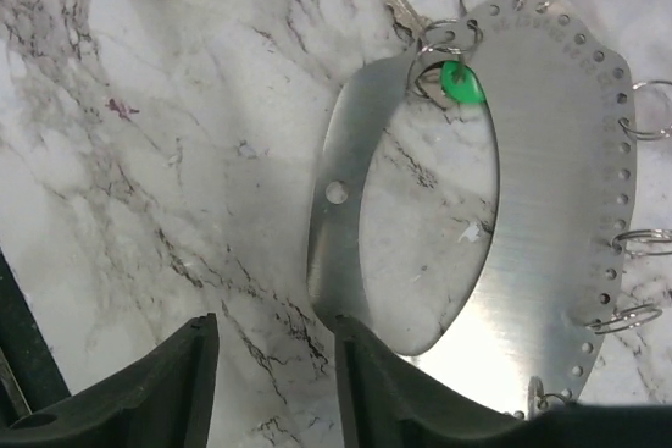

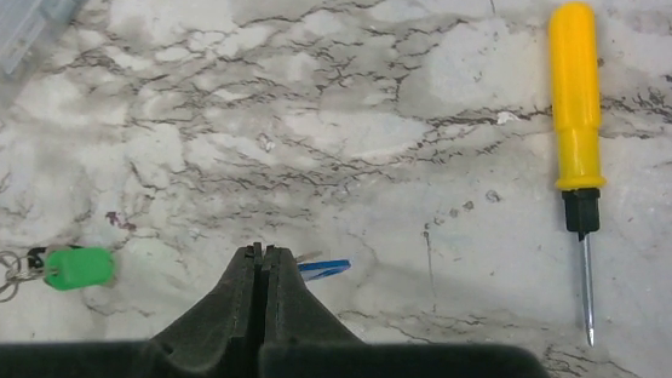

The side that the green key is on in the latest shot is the left.
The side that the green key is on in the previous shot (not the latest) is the right.
